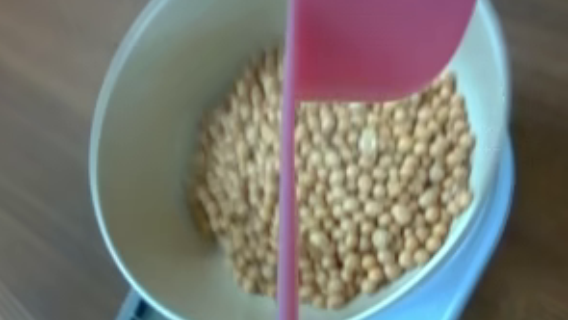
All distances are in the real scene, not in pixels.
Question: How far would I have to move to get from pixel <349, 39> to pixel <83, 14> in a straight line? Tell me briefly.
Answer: Somewhere around 388 millimetres.

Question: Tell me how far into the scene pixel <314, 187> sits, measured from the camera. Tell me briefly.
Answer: Around 267 millimetres.

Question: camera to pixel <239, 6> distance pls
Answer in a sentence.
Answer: It's about 289 millimetres away.

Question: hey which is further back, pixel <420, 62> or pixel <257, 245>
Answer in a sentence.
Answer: Pixel <257, 245> is further away.

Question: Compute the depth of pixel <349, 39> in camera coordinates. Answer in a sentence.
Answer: That's 114 millimetres.

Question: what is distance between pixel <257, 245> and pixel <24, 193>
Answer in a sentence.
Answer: That's roughly 230 millimetres.

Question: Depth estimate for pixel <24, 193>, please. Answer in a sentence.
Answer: I'd estimate 426 millimetres.

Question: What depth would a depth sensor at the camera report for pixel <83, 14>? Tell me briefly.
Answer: Close to 458 millimetres.

